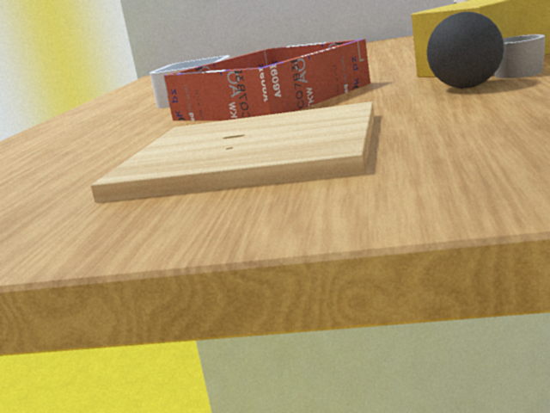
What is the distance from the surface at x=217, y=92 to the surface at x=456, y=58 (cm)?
18
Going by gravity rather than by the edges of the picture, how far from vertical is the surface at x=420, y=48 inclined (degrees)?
0
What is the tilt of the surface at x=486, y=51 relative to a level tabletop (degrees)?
90
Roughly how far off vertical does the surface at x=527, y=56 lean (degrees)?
5
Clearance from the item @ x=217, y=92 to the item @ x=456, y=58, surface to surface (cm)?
8
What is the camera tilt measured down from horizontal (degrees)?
18
